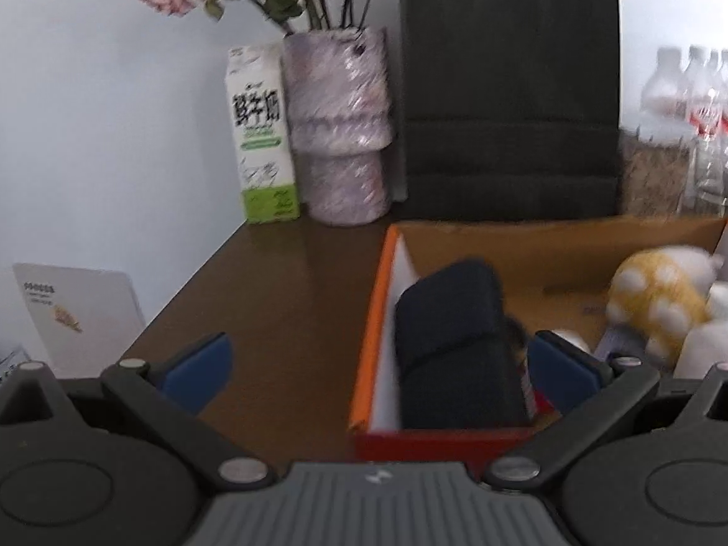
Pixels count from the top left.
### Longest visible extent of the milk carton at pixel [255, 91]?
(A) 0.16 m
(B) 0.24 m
(B)

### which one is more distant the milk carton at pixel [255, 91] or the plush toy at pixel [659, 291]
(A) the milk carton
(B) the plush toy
(A)

